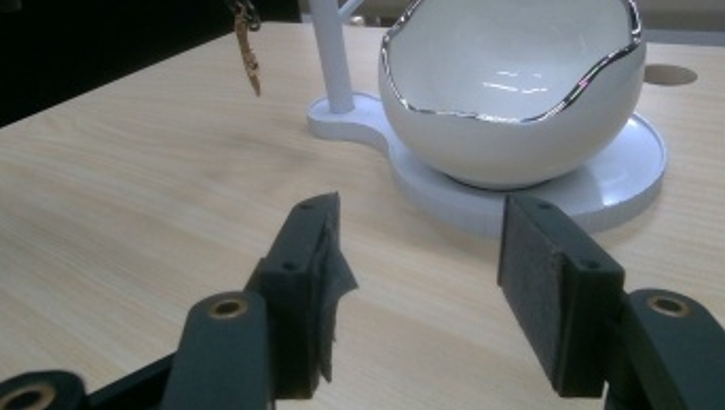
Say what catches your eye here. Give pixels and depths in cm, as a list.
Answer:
- white egg-shell bowl (512,72): 28.2 cm

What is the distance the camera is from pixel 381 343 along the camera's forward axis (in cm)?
19.8

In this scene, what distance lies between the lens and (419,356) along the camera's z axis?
19.0 cm

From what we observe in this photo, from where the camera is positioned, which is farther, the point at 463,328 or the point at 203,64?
the point at 203,64

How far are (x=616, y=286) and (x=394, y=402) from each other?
12.7cm

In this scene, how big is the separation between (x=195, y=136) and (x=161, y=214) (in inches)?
4.36

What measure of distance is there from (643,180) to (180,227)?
0.882ft

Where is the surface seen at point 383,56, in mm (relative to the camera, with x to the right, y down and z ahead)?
(11, -78, 238)

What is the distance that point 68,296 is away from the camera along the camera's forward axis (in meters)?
0.249

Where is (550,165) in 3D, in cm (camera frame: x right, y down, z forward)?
(8.9, -1.8, 21.3)

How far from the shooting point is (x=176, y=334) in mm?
218

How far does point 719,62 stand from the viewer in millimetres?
385

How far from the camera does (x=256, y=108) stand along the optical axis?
0.422 m

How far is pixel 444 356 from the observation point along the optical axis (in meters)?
0.189

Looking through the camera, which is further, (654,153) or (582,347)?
(654,153)

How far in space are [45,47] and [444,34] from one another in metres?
0.918

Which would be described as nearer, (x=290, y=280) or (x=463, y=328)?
(x=290, y=280)

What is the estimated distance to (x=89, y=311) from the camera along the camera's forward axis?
23.8 centimetres
